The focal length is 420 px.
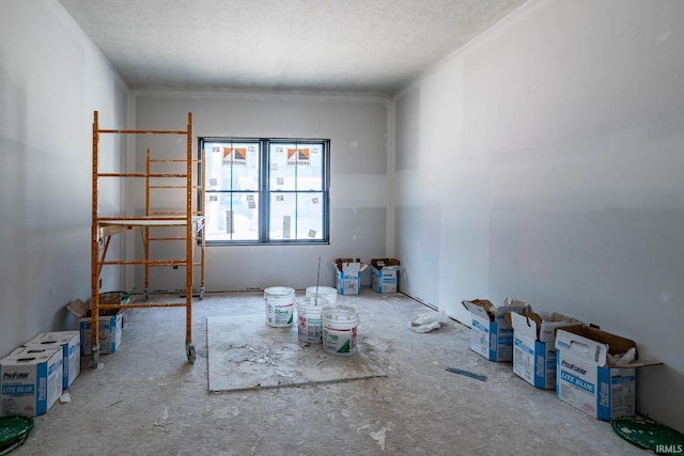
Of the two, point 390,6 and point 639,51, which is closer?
point 639,51

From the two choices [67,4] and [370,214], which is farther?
[370,214]

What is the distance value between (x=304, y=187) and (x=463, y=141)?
236cm

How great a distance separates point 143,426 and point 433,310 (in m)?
3.20

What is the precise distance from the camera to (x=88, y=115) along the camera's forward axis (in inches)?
151

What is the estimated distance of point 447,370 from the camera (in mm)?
2916

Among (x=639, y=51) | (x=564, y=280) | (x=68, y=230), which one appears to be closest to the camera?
(x=639, y=51)

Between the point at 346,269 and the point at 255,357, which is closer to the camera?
the point at 255,357

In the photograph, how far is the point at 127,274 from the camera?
5250mm

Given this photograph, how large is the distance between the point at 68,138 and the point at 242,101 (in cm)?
244

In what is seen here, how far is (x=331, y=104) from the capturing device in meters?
5.68

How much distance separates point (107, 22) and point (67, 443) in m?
3.16

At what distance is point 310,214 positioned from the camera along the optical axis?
18.9 ft

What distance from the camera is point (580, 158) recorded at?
266 cm

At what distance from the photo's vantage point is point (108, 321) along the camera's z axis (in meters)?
3.11

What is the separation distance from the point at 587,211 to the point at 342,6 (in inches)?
89.1

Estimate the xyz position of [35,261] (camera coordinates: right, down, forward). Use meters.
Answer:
(-2.08, 0.23, 2.88)

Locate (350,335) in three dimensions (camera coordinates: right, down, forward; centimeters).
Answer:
(6, 80, 314)

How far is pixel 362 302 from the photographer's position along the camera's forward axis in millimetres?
4945

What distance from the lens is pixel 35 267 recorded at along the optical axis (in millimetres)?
2883

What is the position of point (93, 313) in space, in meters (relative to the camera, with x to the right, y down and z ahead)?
(-1.70, 0.59, 2.91)

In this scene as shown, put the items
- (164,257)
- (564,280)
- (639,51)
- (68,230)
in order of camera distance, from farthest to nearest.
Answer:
(164,257) > (68,230) > (564,280) > (639,51)

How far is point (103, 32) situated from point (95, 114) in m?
1.42
